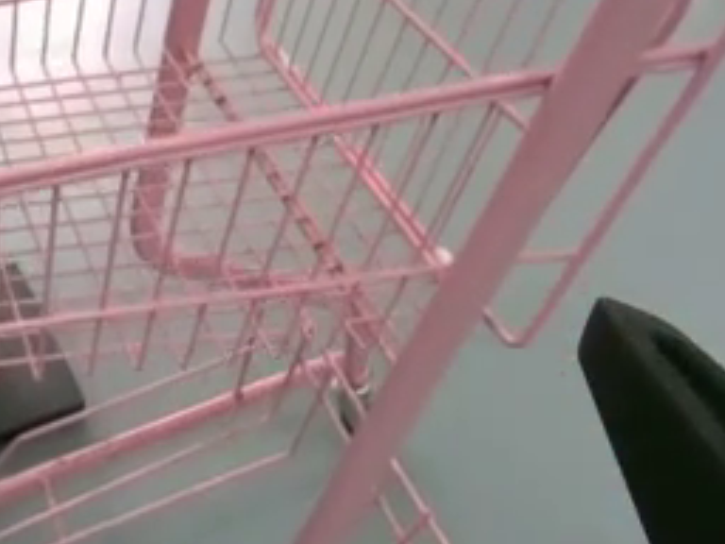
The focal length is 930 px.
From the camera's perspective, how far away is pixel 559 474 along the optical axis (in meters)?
1.24

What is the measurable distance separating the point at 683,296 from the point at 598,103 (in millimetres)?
1188

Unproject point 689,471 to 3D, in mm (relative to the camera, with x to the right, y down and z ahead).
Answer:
(32, 20, 102)

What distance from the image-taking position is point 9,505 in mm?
988

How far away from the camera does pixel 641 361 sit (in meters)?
0.11

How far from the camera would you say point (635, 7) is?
39.8cm

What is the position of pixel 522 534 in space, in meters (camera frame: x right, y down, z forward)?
(0.185, 0.318, 1.165)

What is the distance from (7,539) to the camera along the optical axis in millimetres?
959

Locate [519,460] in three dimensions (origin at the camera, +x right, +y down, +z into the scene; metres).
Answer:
(0.191, 0.242, 1.239)

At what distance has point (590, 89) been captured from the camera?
16.41 inches

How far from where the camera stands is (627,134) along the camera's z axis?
178.5cm

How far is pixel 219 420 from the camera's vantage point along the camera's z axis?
44.53 inches

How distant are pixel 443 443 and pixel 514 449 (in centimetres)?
9.0

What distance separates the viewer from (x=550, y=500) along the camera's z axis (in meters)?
1.21
